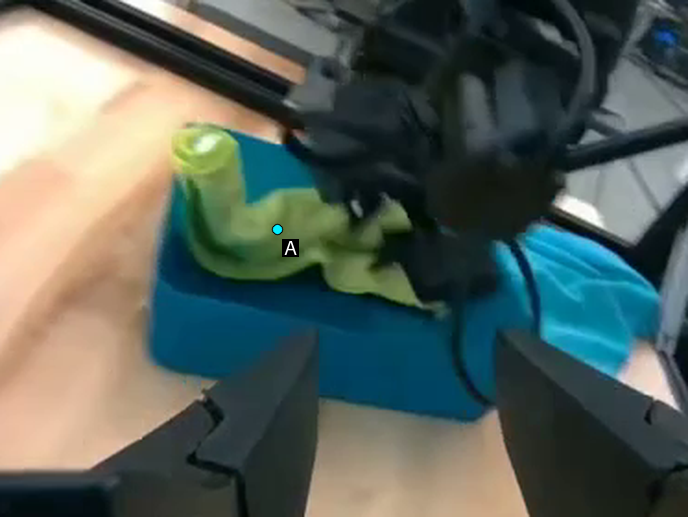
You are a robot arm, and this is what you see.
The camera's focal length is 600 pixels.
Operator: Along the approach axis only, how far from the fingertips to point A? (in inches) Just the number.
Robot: 9.7
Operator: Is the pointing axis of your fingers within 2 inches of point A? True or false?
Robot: false
